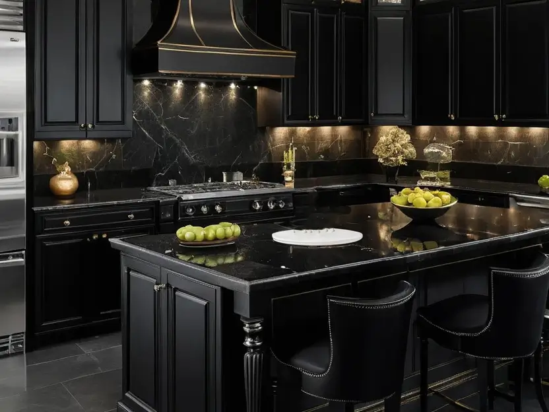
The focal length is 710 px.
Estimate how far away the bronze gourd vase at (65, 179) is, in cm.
572.3
